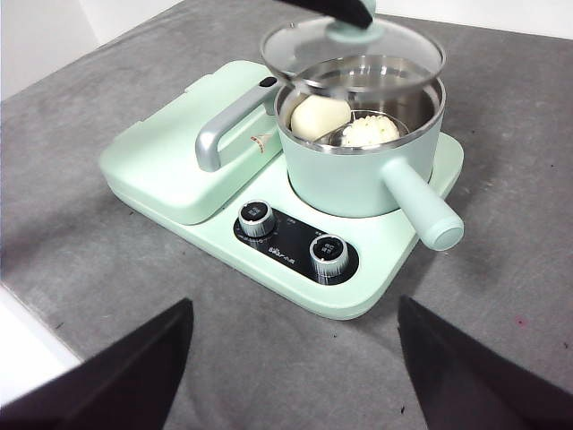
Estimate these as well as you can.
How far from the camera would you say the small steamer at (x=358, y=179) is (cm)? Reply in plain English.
In this image, the depth of the small steamer at (x=358, y=179) is roughly 35.4 cm.
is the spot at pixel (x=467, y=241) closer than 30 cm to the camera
No
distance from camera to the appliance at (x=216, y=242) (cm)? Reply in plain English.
From the lens, the appliance at (x=216, y=242) is about 39.4 cm away.
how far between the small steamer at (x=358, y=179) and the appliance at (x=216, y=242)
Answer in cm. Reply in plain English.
Taking depth into account, the small steamer at (x=358, y=179) and the appliance at (x=216, y=242) are 15.0 cm apart.
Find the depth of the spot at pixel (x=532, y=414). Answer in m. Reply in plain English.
The spot at pixel (x=532, y=414) sits 0.066 m from the camera.
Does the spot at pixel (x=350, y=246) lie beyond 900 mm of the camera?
No
